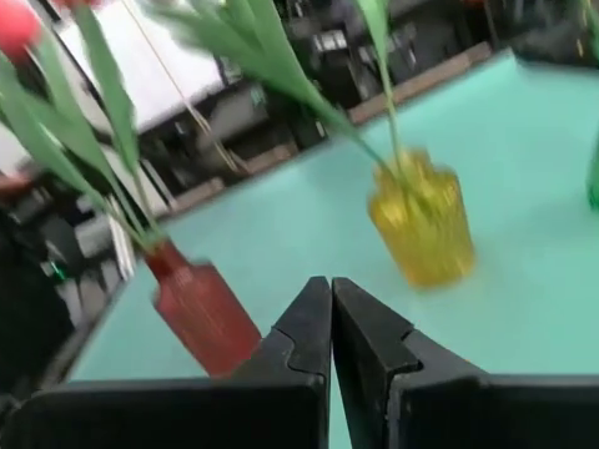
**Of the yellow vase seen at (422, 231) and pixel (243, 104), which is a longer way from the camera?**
pixel (243, 104)

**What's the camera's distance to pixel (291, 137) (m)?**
0.733 meters

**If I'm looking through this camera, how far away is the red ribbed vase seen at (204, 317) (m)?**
0.323 meters

